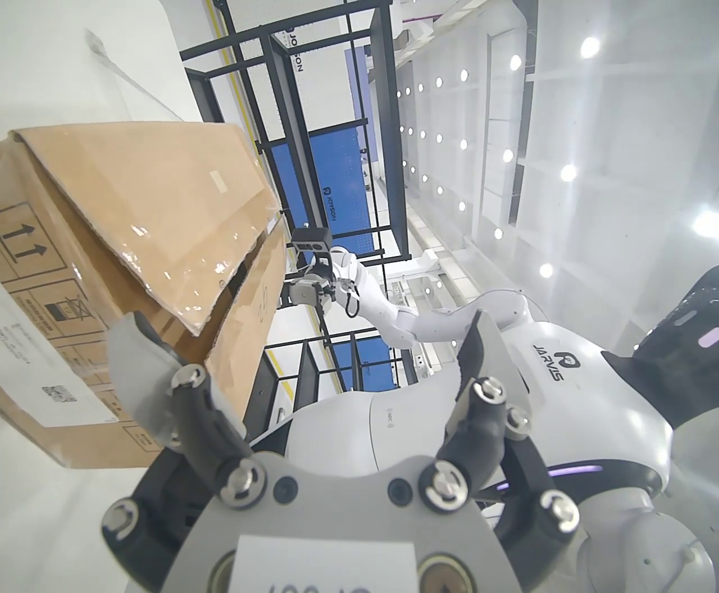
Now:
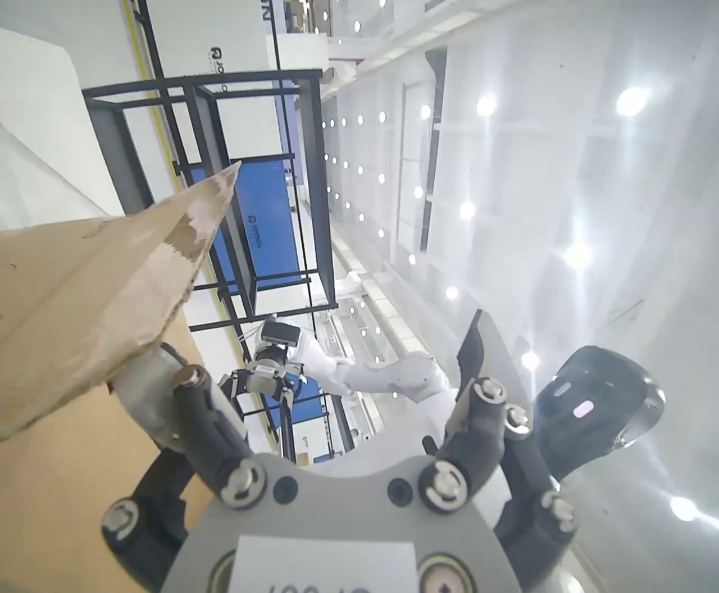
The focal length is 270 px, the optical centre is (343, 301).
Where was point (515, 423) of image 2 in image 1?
on the gripper
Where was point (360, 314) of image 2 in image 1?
[437, 295]
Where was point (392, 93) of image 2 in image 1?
[476, 47]
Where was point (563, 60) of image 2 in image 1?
out of view
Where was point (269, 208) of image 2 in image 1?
[343, 180]
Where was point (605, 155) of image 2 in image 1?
out of view
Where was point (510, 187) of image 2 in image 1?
[624, 140]
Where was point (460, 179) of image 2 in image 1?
[560, 136]
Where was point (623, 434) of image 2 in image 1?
out of view
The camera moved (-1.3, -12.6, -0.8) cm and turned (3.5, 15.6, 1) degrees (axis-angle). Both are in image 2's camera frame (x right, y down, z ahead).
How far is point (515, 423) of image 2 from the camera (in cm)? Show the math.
In image 1: it moves with the camera, so can't triangulate
Depth by eye ≈ 7.7 cm
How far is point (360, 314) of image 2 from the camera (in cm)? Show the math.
In image 1: (437, 295)
Lens distortion: small
With the camera's turn undone = (437, 295) rotated by (-3.5, -15.6, -1) degrees = (360, 311)
Parallax in y = 311 - 314 = -3 px, too small to triangulate
Depth by eye ≈ 679.0 cm
